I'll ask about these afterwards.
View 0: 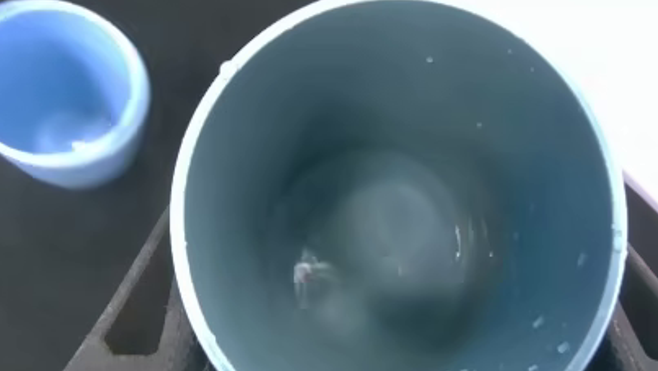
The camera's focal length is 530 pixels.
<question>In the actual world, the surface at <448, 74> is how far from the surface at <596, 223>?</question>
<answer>~0.036 meters</answer>
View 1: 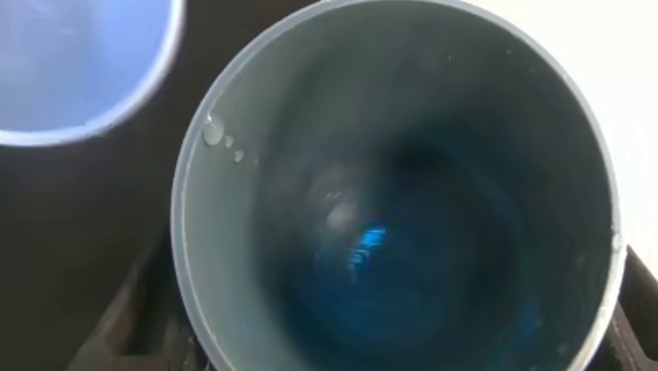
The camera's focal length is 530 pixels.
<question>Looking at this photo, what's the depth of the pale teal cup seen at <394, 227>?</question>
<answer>~0.133 meters</answer>
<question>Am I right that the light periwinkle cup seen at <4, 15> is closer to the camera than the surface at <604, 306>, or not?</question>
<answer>No</answer>
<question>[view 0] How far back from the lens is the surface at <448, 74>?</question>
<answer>~0.097 meters</answer>
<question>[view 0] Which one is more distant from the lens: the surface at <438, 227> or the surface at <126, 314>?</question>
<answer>The surface at <438, 227></answer>
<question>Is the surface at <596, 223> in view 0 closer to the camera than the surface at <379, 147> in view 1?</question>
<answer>Yes</answer>
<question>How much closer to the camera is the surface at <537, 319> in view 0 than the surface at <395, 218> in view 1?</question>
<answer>0.043 meters</answer>
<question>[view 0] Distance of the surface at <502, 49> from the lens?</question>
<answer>~0.084 meters</answer>
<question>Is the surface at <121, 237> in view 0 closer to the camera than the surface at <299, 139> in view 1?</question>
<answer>No</answer>
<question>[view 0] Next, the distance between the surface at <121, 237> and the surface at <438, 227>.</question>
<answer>~0.256 meters</answer>
